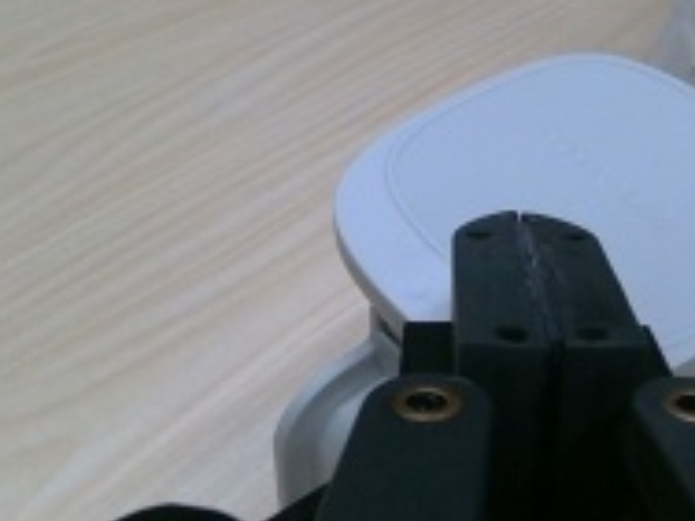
Comparing the spot at pixel (1, 471) with the spot at pixel (49, 86), the object at greater depth is the spot at pixel (49, 86).
Seen from the camera, the spot at pixel (560, 75) lies at a depth of 170 mm.
As the crow flies, the spot at pixel (560, 75) to the spot at pixel (434, 53) is 214 mm.
From the camera's viewpoint, the closer of the spot at pixel (460, 193) and the spot at pixel (519, 400) is the spot at pixel (519, 400).
The distance of the spot at pixel (637, 393) from the spot at pixel (49, 86) is about 344 mm.
